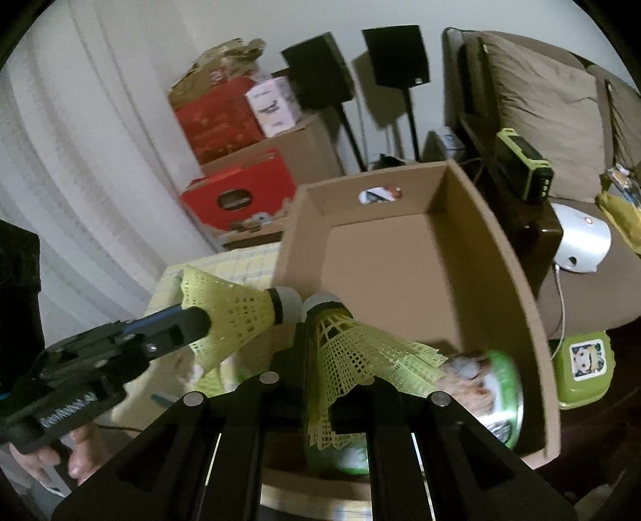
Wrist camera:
<question>Report the depth value at pixel (226, 316).</question>
<answer>Pixel (226, 316) sits 13.8 centimeters from the camera.</answer>
<question>Which of pixel (398, 284) and pixel (330, 252) is at the front, depth-wise?</question>
<answer>The nearer to the camera, of pixel (398, 284) and pixel (330, 252), is pixel (398, 284).</answer>
<question>Range to pixel (157, 303)?</question>
<answer>The depth of pixel (157, 303) is 45.4 centimeters.</answer>
<question>In terms of distance to the camera, which is greater: pixel (146, 294) or pixel (417, 233)?</question>
<answer>Out of pixel (146, 294) and pixel (417, 233), the one further from the camera is pixel (146, 294).</answer>
<question>Give an estimate of the distance between pixel (417, 233) and pixel (330, 252).</question>
<answer>Measured in 3D, the distance from pixel (417, 233) to pixel (330, 252) is 13.5 centimeters.</answer>
<question>What is the distance between the camera and pixel (248, 332)?</question>
<answer>Pixel (248, 332) lies at roughly 14.7 centimeters from the camera.</answer>
<question>How far is pixel (157, 303) away from pixel (146, 294)?</question>
<answer>The distance of pixel (157, 303) from pixel (146, 294) is about 10.1 centimeters.</answer>
<question>What's the distance between pixel (226, 316) and pixel (248, 332)?</question>
<answer>The estimated distance from pixel (248, 332) to pixel (226, 316) is 1.8 centimeters.</answer>
